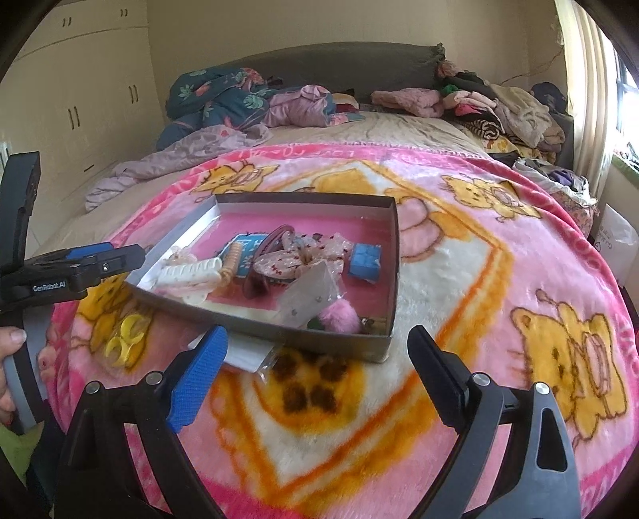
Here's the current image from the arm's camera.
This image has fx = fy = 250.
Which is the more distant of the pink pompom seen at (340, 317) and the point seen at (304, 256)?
the point seen at (304, 256)
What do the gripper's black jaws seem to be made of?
They seem to be made of plastic.
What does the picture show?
A box of small items sits on a bed with a pink patterned blanket, with gripper jaws in the foreground.
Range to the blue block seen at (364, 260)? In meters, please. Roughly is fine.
0.24 m
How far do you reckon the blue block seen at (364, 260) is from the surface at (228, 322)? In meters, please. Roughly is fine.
0.14 m
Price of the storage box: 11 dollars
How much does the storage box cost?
The storage box costs 11 dollars.
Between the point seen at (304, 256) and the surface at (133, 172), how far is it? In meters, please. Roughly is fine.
1.04 m
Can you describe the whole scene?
A bedroom is seen through a wide-angle lens, with a bed covered by a pink blanket with yellow cartoon animals. An open box of small items rests on the bed, and clothes and bedding are piled near the headboard. Pale cupboards stand on the left and a curtained window is on the right.
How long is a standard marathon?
About 42.2 kilometres
